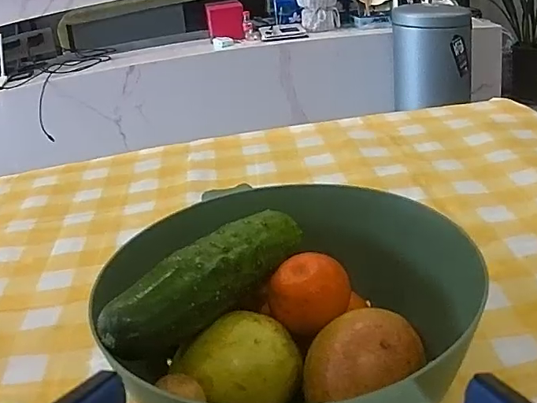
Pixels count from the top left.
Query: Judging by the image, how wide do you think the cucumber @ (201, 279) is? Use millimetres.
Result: 38 mm
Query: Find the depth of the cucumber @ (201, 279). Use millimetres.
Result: 274 mm
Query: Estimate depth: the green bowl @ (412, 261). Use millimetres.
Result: 341 mm
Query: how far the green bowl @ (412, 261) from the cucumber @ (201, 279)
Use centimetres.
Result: 13.0 cm
